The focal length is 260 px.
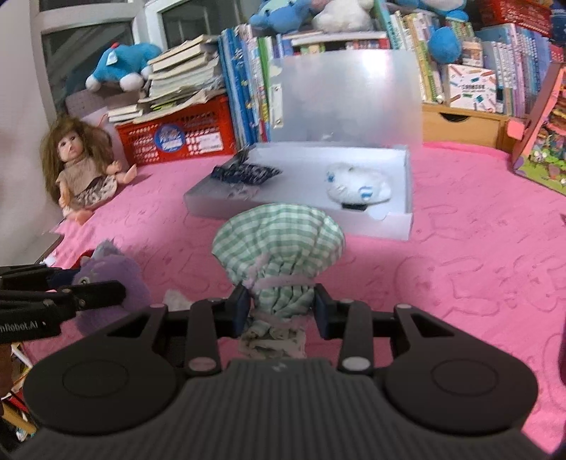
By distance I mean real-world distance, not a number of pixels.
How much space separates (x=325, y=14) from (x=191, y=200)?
50.8cm

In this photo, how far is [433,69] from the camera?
439mm

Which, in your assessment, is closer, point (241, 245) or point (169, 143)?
point (241, 245)

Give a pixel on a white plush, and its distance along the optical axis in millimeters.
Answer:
(358,186), 290 millimeters

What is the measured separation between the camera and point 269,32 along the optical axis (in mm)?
497

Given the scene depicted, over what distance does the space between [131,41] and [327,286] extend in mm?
979

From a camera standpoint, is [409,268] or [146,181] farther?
[146,181]

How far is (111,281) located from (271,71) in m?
0.517

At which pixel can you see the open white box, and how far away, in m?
(406,222), 0.245 m

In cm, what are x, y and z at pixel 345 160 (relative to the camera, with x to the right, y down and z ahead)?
(11.4, -11.6, 44.6)

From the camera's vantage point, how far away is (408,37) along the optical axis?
419 millimetres

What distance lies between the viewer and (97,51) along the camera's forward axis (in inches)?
20.65

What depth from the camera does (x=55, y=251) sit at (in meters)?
0.356

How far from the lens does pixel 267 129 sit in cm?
57.8

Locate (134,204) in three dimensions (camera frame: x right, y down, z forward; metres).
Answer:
(-0.283, -0.041, 0.455)

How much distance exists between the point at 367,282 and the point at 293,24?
1.856 ft

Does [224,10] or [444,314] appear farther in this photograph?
[224,10]

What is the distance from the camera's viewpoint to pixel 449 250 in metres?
0.237

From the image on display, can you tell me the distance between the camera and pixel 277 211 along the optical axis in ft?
0.478

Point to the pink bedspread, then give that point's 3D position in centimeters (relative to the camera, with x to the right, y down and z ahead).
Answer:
[477,247], at (21.7, 2.5, 23.0)
